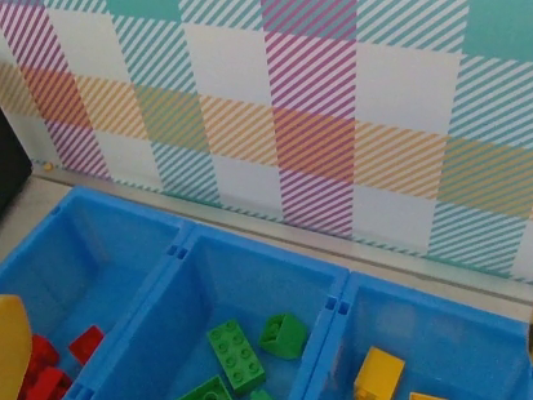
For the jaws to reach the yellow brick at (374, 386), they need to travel 8.8 centimetres right, 31.6 centimetres down and 22.5 centimetres forward.
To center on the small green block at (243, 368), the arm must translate left.
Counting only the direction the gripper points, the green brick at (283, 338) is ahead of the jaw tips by 27.6 centimetres.
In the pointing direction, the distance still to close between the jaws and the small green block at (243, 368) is 25.3 centimetres.
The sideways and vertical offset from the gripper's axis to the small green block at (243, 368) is 2.8 centimetres left and 33.0 centimetres down.
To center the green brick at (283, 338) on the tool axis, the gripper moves 1.0 centimetres right and 31.6 centimetres down.
